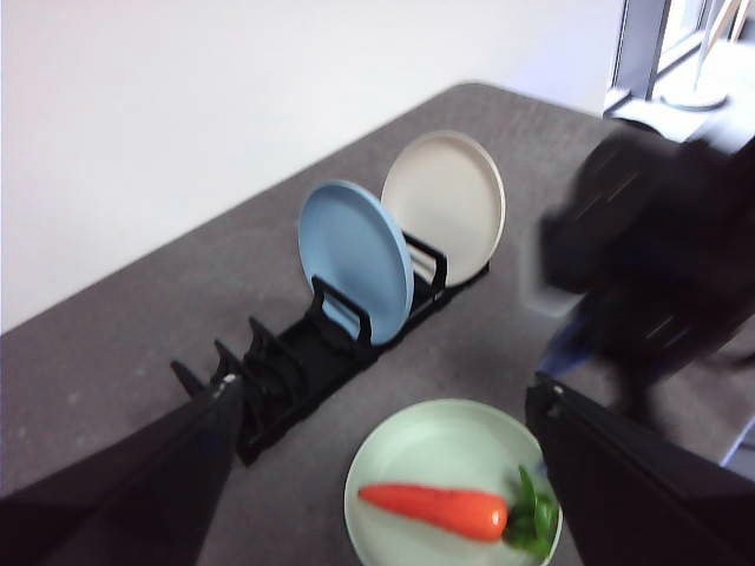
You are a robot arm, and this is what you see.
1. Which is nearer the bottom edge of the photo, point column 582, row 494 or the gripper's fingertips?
point column 582, row 494
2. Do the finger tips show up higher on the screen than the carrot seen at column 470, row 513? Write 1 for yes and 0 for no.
1
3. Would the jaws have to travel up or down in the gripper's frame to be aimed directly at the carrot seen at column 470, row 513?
down
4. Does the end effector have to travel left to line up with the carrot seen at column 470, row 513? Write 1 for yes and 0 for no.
0
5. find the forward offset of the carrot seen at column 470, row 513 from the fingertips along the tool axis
0.255 meters
